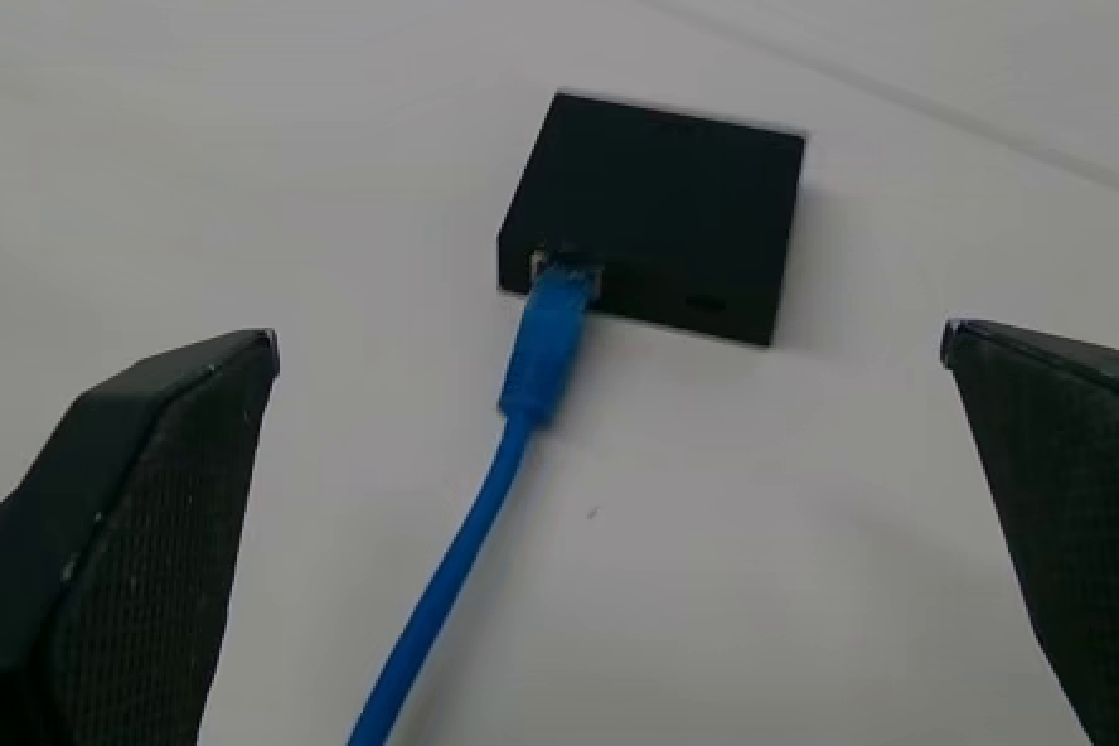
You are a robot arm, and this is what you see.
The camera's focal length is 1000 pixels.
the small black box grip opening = 5.1 centimeters.
